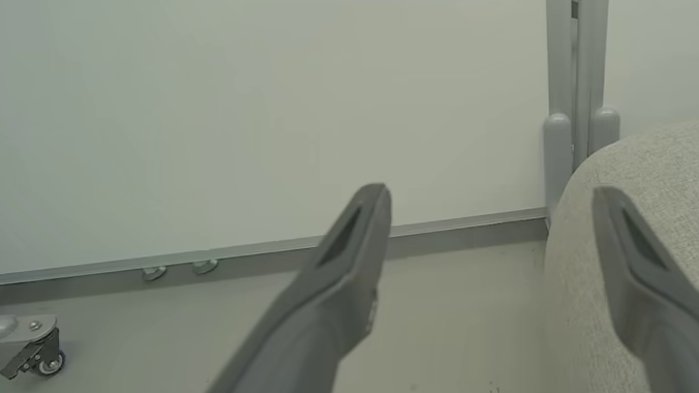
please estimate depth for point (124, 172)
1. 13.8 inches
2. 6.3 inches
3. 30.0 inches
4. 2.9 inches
3. 30.0 inches
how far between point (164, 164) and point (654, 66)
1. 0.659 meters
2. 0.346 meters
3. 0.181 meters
1. 0.659 meters
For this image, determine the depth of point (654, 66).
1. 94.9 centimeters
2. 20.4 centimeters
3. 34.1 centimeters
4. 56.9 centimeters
4. 56.9 centimeters
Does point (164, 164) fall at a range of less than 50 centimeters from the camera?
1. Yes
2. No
2. No
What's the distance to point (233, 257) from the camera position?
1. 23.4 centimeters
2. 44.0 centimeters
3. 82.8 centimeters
3. 82.8 centimeters
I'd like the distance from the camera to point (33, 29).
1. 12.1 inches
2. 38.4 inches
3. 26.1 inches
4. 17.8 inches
3. 26.1 inches
